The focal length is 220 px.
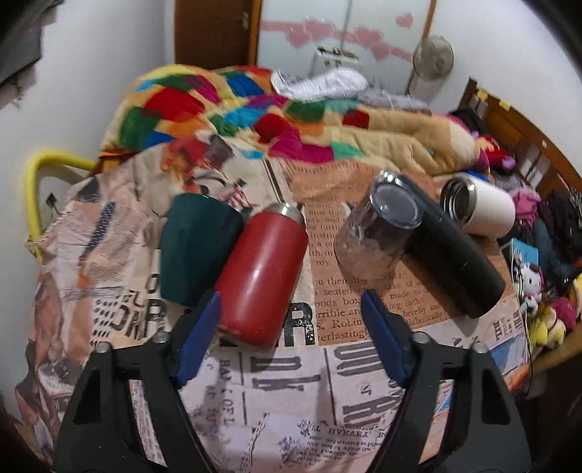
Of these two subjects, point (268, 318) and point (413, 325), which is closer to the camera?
point (268, 318)

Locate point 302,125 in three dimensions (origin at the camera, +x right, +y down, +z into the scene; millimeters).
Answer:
(30, -307, 580)

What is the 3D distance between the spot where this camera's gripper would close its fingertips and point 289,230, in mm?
68

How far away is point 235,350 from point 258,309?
0.06 m

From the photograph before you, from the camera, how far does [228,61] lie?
186.8 cm

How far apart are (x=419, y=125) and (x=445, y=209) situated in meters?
0.42

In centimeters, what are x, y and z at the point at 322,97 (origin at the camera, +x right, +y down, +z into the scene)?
(10.6, -47.1, 66.0)

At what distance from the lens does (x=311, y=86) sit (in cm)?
74.1

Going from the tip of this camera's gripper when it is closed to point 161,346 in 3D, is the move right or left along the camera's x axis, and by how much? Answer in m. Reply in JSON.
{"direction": "left", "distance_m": 0.048}

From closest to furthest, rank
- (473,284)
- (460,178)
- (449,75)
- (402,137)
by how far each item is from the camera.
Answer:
1. (473,284)
2. (460,178)
3. (402,137)
4. (449,75)

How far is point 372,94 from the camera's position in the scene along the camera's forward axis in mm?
628

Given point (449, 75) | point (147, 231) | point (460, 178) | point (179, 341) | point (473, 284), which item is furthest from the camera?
point (449, 75)

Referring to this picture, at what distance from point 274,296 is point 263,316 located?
0.061 ft

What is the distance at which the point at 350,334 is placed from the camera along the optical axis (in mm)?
188

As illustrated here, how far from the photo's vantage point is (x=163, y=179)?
0.38m

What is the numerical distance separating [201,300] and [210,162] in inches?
12.66

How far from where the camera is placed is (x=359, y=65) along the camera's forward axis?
127.0cm

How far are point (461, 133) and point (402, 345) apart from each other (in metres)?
0.76

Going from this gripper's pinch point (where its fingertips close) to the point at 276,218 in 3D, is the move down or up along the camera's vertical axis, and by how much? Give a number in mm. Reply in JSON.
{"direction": "up", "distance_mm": 48}

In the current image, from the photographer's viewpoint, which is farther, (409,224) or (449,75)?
(449,75)

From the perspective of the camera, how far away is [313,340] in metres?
0.18

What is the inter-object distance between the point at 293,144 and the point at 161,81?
480 mm

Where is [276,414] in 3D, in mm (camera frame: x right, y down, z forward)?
(-13, 149, 141)

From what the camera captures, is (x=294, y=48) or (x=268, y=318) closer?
(x=268, y=318)

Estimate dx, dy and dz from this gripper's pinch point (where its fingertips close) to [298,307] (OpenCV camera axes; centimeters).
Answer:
(0.7, 3.3, 6.9)

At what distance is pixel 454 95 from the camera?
117.5 cm

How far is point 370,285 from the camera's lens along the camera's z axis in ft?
0.72
